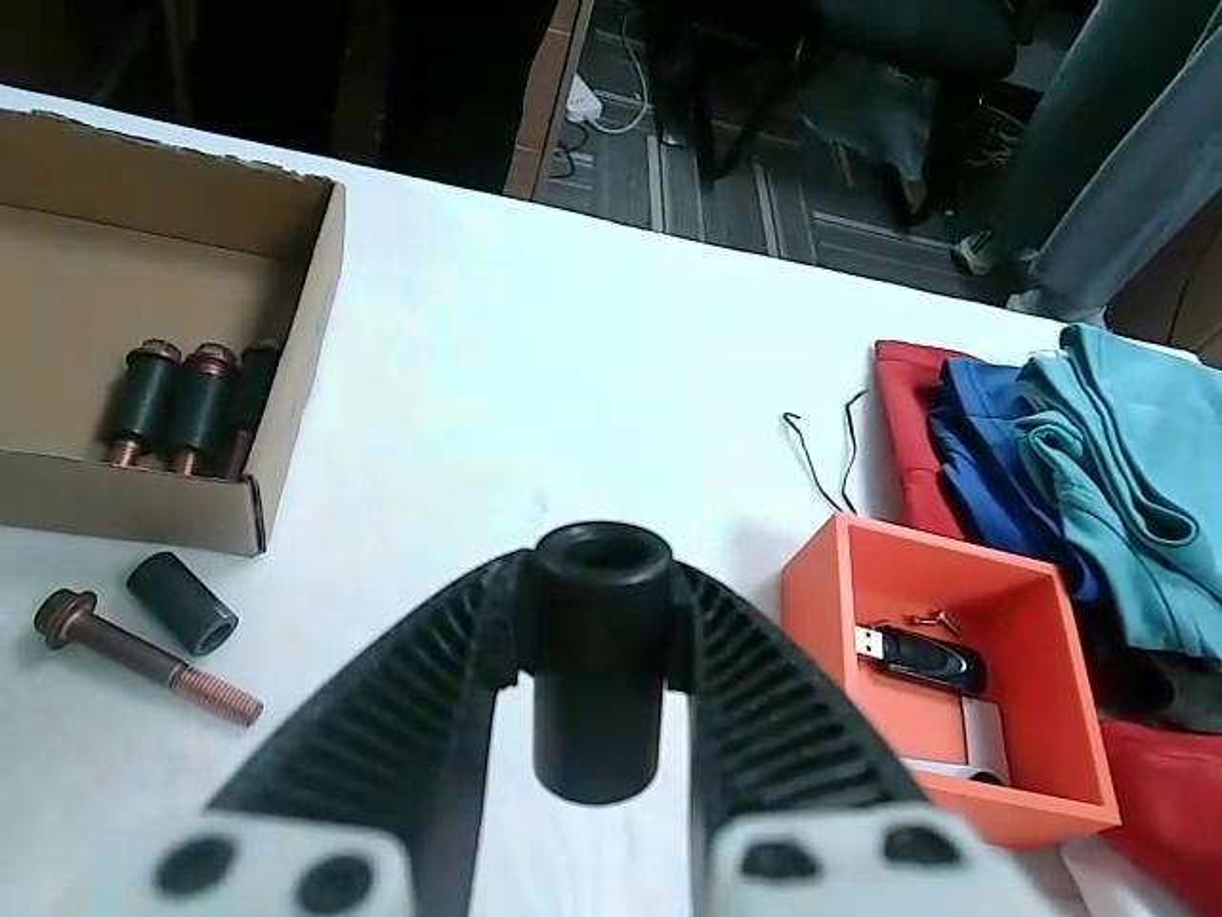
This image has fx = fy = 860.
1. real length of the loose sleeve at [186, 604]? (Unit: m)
0.037 m
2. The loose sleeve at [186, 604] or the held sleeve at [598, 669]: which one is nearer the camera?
the held sleeve
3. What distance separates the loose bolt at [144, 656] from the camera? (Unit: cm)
27.4 cm
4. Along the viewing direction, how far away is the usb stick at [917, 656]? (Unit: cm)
34.9 cm
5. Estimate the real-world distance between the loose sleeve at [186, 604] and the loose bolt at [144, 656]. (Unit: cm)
1.9 cm
